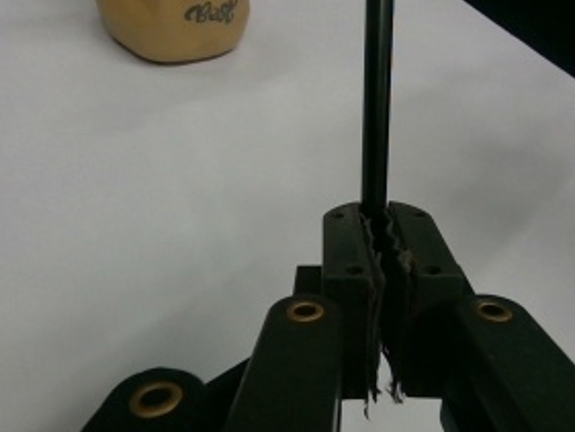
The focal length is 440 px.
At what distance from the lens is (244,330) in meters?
0.169

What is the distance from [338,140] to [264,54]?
0.083 meters

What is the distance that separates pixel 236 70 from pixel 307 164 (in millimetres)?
81

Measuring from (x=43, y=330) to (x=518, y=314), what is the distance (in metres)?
0.145

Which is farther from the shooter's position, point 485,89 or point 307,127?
point 485,89

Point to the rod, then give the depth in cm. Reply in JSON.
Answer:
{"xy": [377, 95], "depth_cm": 9.9}

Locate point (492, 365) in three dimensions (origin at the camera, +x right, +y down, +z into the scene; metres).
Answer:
(0.028, 0.020, 0.057)

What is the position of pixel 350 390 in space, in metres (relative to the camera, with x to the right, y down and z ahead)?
(0.012, 0.032, 0.079)

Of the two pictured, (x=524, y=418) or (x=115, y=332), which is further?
(x=115, y=332)

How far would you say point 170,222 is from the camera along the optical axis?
0.627ft

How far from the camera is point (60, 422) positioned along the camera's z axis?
0.136 meters

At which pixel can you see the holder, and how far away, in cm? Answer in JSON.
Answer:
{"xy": [170, 17], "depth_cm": 23.3}

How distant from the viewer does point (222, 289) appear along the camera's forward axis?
6.99 inches

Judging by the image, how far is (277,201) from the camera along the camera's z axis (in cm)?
21.5

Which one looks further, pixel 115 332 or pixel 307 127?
pixel 307 127

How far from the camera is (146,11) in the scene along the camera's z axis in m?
0.232

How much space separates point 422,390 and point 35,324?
0.129 meters

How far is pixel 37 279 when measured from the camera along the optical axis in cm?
16.1

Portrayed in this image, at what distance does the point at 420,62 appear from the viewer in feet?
1.170
